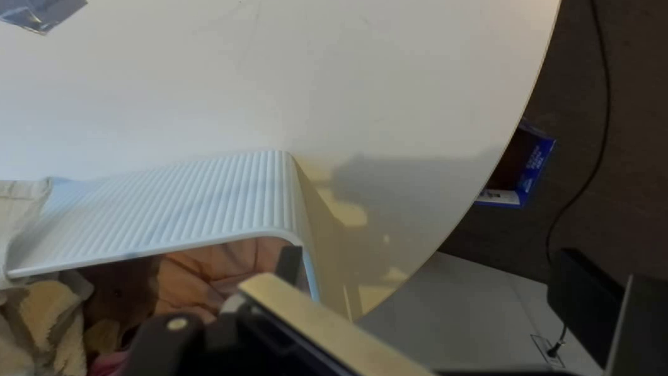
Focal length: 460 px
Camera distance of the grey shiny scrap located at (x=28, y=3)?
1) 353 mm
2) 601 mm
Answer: 1)
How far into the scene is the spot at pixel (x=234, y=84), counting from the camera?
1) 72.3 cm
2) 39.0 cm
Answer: 2)
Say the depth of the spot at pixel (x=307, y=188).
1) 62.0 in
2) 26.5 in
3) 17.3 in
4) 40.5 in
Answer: 3)
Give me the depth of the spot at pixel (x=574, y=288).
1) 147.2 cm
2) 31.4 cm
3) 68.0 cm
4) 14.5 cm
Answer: 4)
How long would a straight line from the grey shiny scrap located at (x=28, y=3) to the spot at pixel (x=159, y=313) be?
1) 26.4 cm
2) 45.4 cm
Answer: 1)
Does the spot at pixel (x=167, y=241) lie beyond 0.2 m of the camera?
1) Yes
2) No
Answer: 1)
